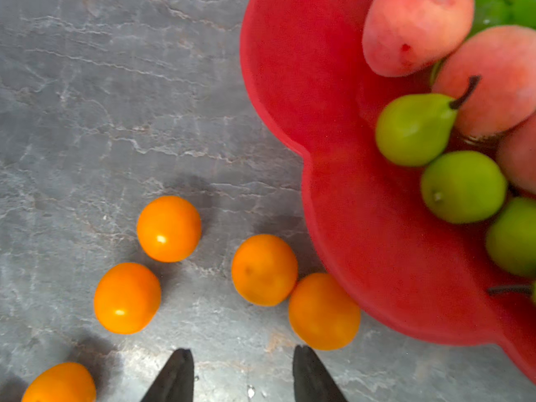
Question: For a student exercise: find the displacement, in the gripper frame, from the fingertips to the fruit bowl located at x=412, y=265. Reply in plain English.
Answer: Should be 6.6 centimeters right, 1.9 centimeters up and 2.6 centimeters forward.

